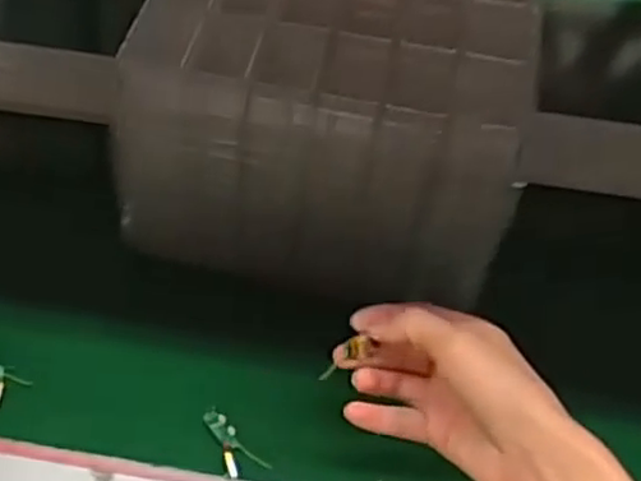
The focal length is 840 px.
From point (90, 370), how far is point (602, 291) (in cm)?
90.5

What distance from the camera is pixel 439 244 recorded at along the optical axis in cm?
54.0

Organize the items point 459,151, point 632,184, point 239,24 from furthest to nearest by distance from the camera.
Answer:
point 632,184
point 239,24
point 459,151

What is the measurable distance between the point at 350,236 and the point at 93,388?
19.4cm

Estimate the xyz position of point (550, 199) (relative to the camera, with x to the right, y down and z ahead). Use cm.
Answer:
(34.1, -6.0, 130.2)

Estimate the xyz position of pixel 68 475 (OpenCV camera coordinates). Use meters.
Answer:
(-0.141, 0.131, 0.456)

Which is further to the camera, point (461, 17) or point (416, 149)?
point (461, 17)

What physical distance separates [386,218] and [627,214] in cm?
78.9

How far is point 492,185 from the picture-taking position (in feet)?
1.607

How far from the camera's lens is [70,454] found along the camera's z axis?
0.462m

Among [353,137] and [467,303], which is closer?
[353,137]

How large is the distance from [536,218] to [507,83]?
847mm

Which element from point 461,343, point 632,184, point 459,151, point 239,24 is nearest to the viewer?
point 461,343

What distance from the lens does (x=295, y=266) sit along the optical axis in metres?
0.580

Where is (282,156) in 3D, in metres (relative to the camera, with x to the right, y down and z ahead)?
(-0.024, -0.052, 0.520)

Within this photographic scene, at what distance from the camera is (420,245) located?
54.6cm

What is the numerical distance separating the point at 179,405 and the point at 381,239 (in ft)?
0.551

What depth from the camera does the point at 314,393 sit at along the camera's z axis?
0.539 m

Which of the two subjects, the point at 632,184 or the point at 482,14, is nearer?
the point at 482,14

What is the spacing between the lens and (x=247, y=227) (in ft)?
1.848

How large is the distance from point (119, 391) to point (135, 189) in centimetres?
13.2

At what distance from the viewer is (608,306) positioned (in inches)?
49.04

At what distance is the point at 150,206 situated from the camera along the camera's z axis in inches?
21.73
